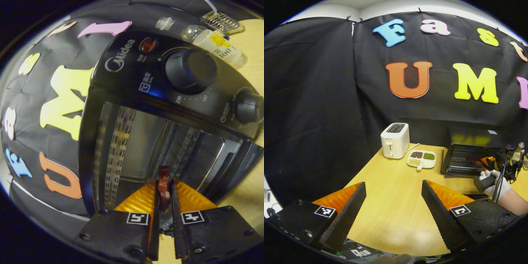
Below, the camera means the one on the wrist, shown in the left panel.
Q: Which sits closer to the camera, the spot at pixel (91, 162) or the black electric oven at pixel (131, 66), in this frame? Answer in a sentence.
A: It's the black electric oven at pixel (131, 66).
Q: The spot at pixel (184, 189) closer than 6.7 cm to the lens? Return a boolean.
A: False
Q: Is the spot at pixel (76, 187) nearer than 92 cm to the camera or not? Return a boolean.
A: True
Q: Tell me the distance from the viewpoint to the spot at pixel (72, 136). Tell me briefly.
A: Approximately 47.0 cm.
Q: How far does the spot at pixel (232, 74) lie from the point of view of this shot? Tell me briefly.
A: 6.0 cm, roughly.
Q: Is the spot at pixel (65, 122) at less than 100 cm from the camera? Return a boolean.
A: True
